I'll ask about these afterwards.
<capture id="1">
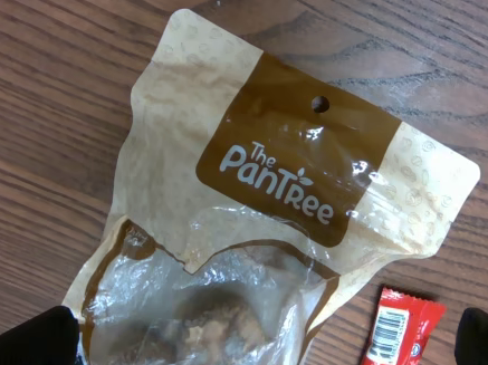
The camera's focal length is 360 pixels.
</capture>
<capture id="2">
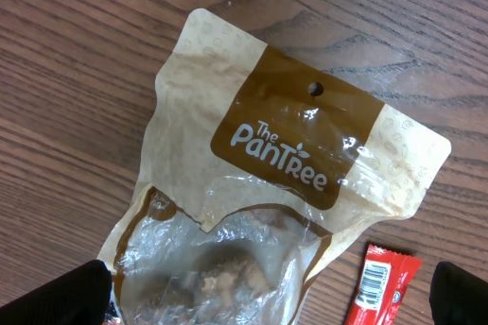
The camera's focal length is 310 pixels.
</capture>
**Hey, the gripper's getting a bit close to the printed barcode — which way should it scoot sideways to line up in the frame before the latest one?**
right

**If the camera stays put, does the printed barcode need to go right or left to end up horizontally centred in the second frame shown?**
left

